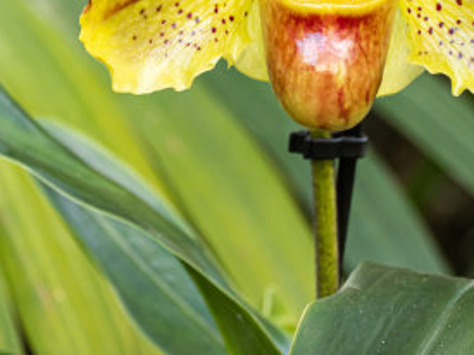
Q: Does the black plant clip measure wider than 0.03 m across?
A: No
